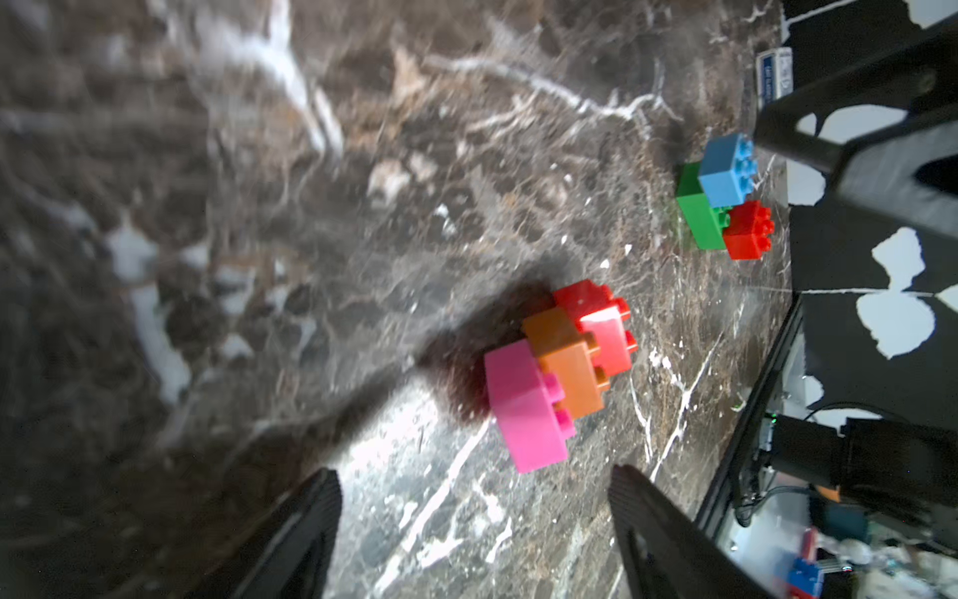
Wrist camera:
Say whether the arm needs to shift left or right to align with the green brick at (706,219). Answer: Right.
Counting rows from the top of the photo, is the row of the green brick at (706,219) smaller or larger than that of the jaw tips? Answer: Smaller.
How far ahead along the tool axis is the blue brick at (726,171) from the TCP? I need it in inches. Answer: 6.6 in.
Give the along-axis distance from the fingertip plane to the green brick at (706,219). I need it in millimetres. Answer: 192 mm.
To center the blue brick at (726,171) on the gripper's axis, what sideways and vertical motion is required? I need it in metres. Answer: 0.168 m to the right, 0.054 m up.
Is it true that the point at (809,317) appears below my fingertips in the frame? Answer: No.
